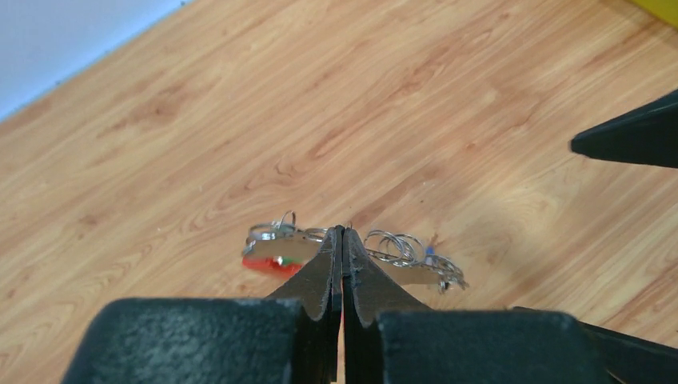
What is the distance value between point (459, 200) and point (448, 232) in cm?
3.5

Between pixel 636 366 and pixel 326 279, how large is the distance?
9.5 centimetres

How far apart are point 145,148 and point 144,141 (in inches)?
0.47

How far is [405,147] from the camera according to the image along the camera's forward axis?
37.2 cm

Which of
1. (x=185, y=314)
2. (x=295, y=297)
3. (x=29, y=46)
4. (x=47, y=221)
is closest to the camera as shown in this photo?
(x=185, y=314)

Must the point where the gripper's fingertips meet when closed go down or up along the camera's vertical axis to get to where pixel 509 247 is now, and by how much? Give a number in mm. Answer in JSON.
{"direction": "down", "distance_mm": 31}

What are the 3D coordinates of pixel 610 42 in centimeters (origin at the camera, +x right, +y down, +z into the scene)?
(29.1, -16.7, 37.4)

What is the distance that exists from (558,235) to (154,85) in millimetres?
519

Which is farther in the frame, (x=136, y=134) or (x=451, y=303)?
(x=136, y=134)

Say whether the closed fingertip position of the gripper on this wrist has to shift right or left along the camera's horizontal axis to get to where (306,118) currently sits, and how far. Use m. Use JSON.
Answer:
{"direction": "left", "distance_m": 0.044}

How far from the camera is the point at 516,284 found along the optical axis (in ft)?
1.005

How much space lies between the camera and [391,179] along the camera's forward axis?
362 mm

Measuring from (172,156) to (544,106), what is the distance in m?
0.429

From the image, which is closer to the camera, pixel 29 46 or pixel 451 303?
pixel 451 303

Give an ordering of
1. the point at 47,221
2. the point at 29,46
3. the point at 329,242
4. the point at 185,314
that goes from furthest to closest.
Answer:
the point at 29,46 → the point at 47,221 → the point at 329,242 → the point at 185,314

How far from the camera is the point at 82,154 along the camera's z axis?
44.9 centimetres

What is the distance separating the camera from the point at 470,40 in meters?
0.407

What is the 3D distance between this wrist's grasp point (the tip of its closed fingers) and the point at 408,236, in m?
0.199

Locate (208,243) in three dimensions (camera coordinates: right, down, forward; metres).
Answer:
(-0.148, 0.052, 0.373)

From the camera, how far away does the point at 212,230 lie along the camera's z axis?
14.84 inches

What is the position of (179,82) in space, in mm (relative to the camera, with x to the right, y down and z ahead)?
(-224, -152, 464)

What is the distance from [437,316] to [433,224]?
0.315m

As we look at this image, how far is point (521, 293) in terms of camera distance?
0.994 ft

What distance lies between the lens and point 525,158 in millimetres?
345

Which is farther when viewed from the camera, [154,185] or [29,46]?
[29,46]

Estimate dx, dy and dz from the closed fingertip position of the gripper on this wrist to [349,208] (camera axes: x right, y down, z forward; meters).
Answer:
(0.006, -0.004, 0.209)

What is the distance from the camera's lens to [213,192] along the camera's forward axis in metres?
0.394
